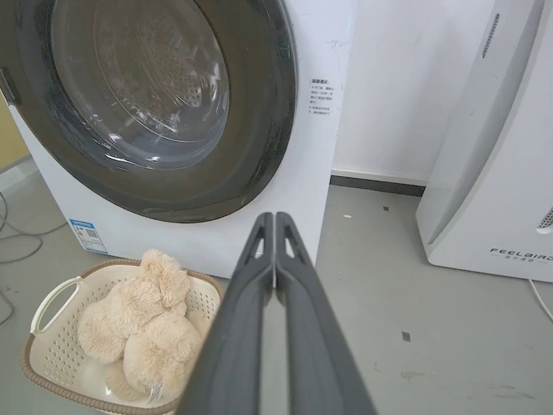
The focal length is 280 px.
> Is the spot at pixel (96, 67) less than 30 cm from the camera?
Nope
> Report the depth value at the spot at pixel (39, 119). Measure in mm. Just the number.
462
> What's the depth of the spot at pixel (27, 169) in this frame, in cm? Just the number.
107.1
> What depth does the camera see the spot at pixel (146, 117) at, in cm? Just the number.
50.9
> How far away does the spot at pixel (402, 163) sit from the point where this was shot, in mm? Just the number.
936
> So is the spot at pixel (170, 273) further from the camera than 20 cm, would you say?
Yep
